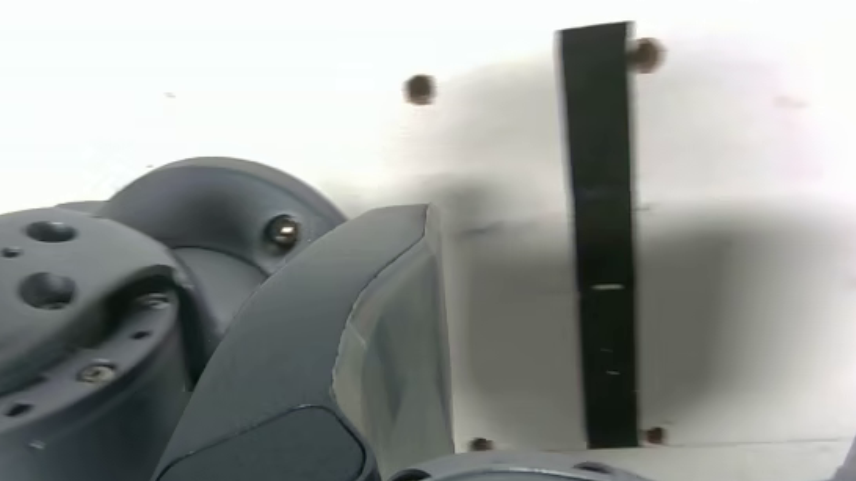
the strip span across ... 0.7 inches
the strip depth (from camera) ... 7.6 inches
